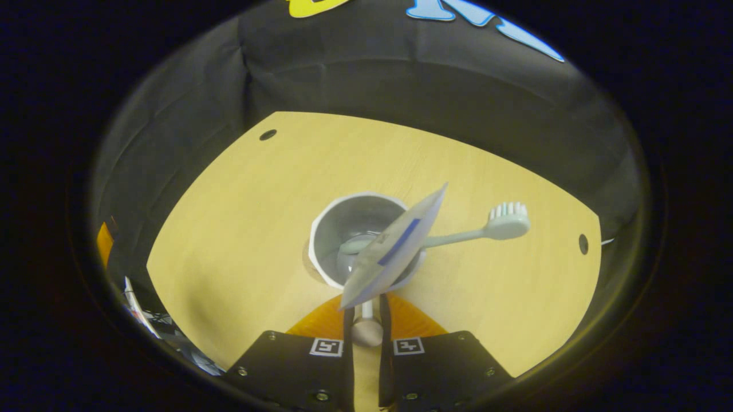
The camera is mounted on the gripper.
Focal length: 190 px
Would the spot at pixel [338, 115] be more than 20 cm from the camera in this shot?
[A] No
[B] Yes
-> B
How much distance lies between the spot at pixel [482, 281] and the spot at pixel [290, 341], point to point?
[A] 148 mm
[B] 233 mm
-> B
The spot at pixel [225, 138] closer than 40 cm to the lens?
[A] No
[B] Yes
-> A
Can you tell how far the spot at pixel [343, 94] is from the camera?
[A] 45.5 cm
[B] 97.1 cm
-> A
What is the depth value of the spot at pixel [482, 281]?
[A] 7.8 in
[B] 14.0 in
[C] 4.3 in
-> A
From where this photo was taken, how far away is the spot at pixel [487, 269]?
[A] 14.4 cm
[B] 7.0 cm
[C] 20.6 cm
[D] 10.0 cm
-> C
